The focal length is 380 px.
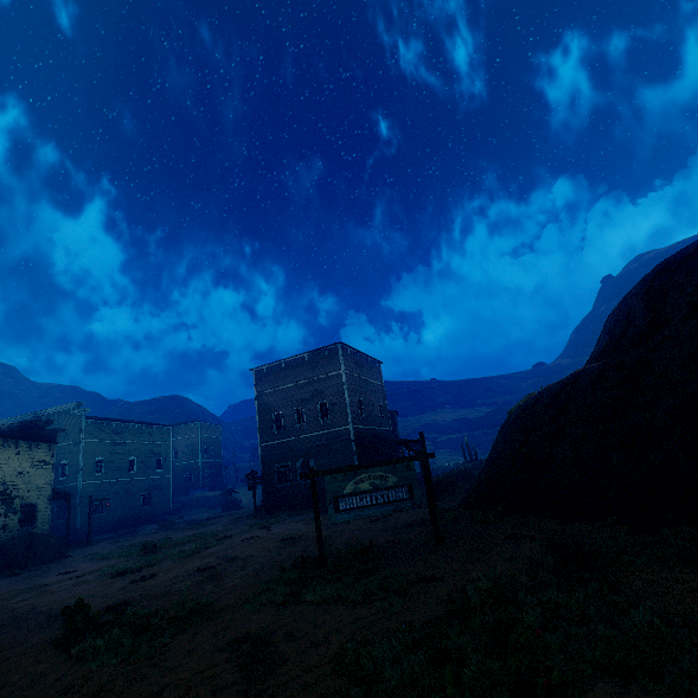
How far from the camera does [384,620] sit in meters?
5.26

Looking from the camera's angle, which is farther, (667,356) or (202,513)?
(202,513)

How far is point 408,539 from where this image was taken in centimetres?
1044

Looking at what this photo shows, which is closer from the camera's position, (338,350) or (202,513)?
(338,350)

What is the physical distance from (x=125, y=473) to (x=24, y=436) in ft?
58.3

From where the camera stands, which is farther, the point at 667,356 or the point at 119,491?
the point at 119,491

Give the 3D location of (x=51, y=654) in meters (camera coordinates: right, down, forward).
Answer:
(-4.81, 4.96, 6.20)

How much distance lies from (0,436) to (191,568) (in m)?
18.9

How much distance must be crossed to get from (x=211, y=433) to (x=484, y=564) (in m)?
64.9

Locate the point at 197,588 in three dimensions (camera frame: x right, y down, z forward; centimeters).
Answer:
(-358, 568, 898)

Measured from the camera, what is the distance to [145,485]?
1715 inches

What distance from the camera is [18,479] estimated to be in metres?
23.6

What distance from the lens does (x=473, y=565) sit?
22.6 ft

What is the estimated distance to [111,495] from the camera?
39351 mm

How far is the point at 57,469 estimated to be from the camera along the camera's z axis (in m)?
37.7

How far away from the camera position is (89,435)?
3857 centimetres

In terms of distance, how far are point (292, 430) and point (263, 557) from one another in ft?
55.5

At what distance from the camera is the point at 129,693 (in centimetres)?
442

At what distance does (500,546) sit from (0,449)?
27.8 meters

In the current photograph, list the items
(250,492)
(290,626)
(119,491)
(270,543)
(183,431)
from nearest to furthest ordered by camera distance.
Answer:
(290,626) < (270,543) < (119,491) < (250,492) < (183,431)

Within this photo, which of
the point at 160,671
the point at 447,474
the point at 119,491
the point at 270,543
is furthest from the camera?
the point at 119,491

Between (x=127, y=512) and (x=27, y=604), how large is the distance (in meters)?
35.6

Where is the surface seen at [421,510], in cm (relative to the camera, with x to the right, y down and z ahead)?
(274, 613, 1417)
